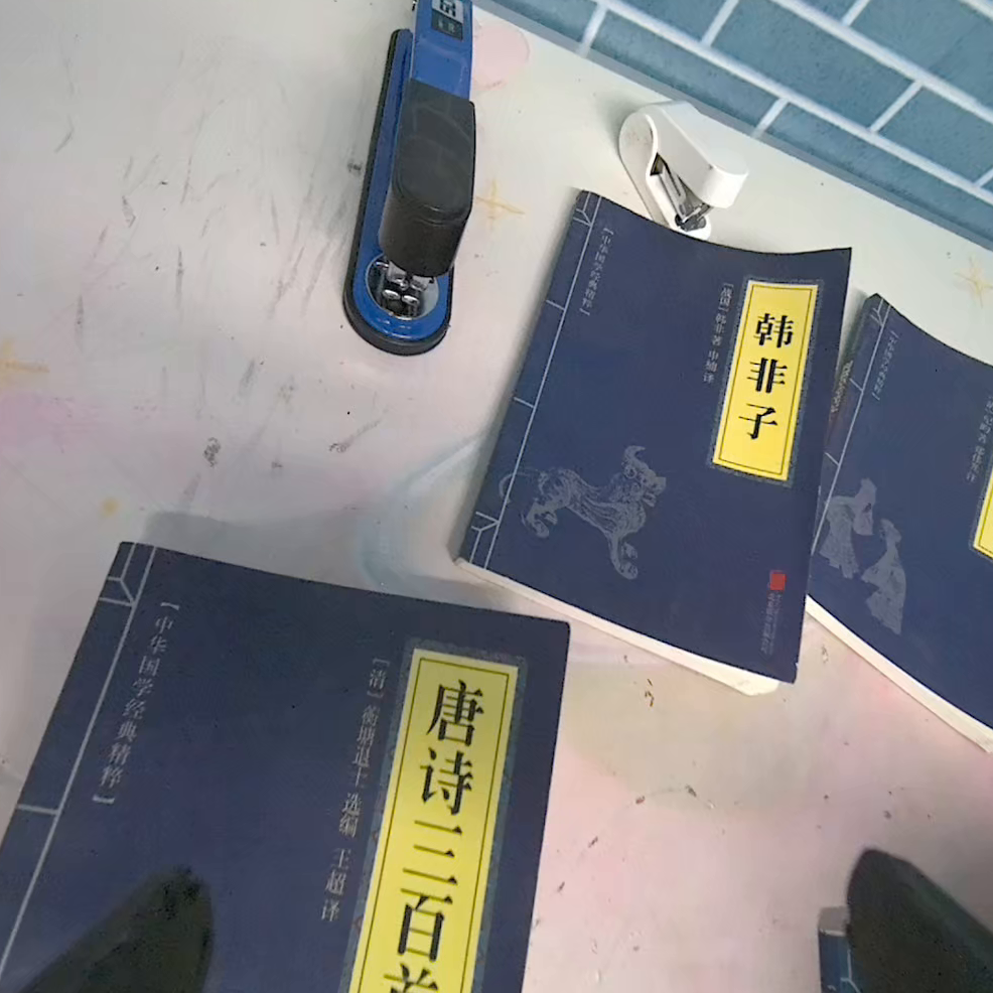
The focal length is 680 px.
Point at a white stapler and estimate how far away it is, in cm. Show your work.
Pixel: (686, 182)
Edge pixels: (632, 114), (712, 208)
Apparent size = sqrt((712 - 632)^2 + (208 - 114)^2) = 123 px
True size: about 6.1 cm
Distance = focal length * true size / apparent size = 680 * 6.1 / 123 = 33.7 cm
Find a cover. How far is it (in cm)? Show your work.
Pixel: (646, 502)
Edge pixels: (511, 398), (818, 467)
Apparent size = sqrt((818 - 511)^2 + (467 - 398)^2) = 315 px
True size: about 12.6 cm
Distance = focal length * true size / apparent size = 680 * 12.6 / 315 = 27.2 cm
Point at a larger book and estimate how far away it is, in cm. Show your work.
Pixel: (297, 744)
Edge pixels: (21, 795), (536, 866)
Apparent size = sqrt((536 - 21)^2 + (866 - 795)^2) = 520 px
True size: about 12.7 cm
Distance = focal length * true size / apparent size = 680 * 12.7 / 520 = 16.6 cm
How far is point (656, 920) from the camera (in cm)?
22.5
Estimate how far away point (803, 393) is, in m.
0.284
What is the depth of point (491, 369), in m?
0.273
